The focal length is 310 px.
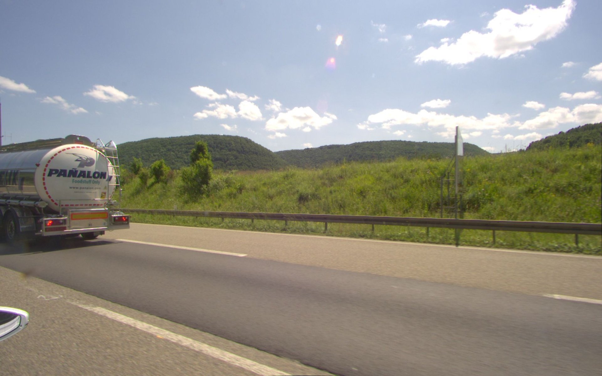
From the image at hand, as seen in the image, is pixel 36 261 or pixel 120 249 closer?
pixel 36 261

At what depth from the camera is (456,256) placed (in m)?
8.03

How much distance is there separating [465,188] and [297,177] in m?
10.6

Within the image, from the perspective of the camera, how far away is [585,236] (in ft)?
30.7

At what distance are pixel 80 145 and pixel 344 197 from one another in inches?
475

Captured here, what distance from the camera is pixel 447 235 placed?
10423 mm

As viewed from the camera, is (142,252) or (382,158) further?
(382,158)

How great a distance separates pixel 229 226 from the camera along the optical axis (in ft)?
49.6

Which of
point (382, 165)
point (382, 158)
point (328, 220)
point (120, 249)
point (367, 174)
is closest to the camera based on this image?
point (120, 249)

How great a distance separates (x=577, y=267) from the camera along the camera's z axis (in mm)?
6687

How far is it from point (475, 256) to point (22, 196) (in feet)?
46.0

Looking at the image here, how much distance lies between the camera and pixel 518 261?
24.3 ft

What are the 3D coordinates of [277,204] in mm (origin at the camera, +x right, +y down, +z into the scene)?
(-1414, 618, 18492)

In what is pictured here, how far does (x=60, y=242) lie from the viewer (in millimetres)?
10209

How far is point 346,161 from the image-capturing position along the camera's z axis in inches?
801

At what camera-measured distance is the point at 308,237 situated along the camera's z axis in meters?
11.7

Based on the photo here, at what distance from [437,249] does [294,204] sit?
9.72m

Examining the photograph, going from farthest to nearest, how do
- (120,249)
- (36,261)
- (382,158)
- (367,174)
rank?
(382,158), (367,174), (120,249), (36,261)

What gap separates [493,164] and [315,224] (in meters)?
9.33

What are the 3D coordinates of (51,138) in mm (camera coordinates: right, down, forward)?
(-8833, -1884, 10867)

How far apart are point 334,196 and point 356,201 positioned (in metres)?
1.57

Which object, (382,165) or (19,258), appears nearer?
(19,258)

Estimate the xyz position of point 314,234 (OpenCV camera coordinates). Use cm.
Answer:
(54, 159, 1238)
